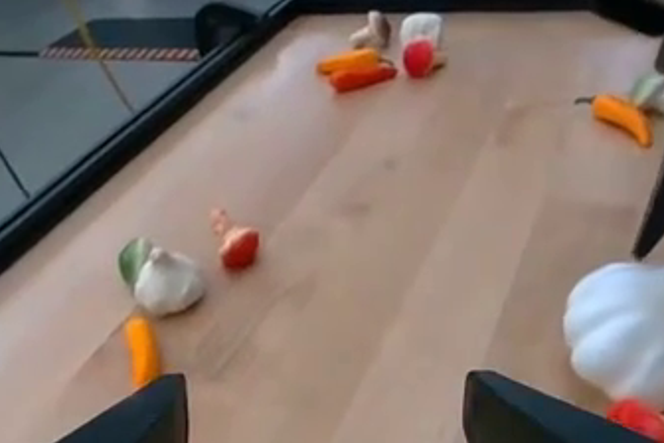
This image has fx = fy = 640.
Query: Measured only along the gripper's pointing direction, how far away from the fingertips is the larger garlic bulb at (647, 311)?
Result: approximately 12.1 cm
Query: how far left or right do the fingers have to go to be in line with the larger garlic bulb at (647, 311)
Result: right: 12.9 cm
